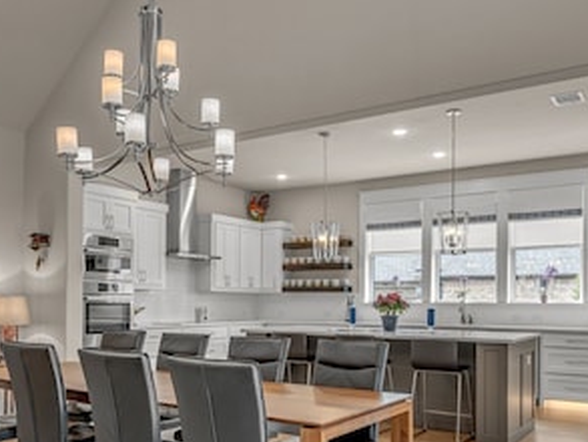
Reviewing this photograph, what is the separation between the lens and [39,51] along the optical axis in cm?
587

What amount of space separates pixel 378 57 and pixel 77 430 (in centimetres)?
327

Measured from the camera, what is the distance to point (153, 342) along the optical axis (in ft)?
22.8

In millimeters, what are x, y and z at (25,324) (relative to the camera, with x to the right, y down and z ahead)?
(-2548, 980, 5865)

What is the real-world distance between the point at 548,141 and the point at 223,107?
11.5ft

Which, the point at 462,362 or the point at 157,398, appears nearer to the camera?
the point at 157,398

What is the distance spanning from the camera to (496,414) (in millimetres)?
4975

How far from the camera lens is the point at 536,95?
5355mm

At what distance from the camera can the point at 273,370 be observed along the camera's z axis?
3845mm

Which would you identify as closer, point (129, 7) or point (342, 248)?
point (129, 7)

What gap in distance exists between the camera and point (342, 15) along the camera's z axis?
4788mm

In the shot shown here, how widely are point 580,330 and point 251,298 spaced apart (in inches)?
181

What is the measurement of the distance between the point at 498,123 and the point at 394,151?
1327mm

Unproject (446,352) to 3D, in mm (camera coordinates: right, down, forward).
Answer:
(1271, 1115, 5371)

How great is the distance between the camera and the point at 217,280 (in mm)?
8336

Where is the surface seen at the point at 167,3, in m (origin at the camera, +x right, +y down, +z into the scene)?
(-1.04, -1.75, 5.43)

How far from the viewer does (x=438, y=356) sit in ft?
17.7

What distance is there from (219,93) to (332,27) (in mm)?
1187

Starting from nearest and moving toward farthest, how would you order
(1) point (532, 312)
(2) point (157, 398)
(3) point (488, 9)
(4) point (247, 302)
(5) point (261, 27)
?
(2) point (157, 398), (3) point (488, 9), (5) point (261, 27), (1) point (532, 312), (4) point (247, 302)

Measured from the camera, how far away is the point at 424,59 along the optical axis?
467 cm

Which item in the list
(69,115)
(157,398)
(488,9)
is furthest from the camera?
(69,115)

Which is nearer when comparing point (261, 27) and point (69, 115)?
point (261, 27)

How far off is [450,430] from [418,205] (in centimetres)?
365
